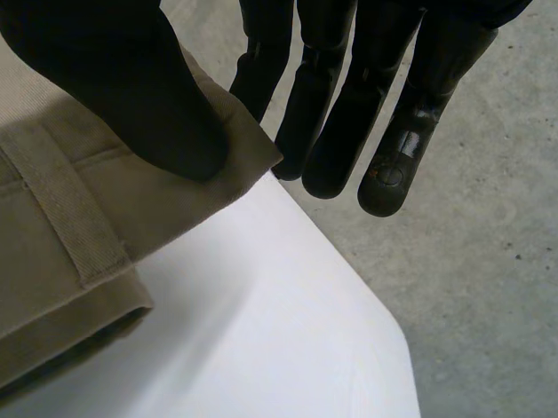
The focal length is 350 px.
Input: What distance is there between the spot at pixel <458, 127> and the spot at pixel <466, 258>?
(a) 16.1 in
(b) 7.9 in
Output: (b) 7.9 in
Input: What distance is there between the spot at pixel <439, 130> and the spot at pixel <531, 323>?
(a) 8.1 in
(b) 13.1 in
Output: (b) 13.1 in
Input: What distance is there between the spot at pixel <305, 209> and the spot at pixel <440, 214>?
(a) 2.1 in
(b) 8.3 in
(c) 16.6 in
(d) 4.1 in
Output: (b) 8.3 in
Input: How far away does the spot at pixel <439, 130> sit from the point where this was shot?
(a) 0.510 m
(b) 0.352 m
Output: (a) 0.510 m
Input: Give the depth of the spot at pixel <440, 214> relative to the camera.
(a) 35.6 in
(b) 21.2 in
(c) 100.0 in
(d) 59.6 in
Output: (b) 21.2 in
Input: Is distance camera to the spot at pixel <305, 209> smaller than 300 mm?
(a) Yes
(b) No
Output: (b) No
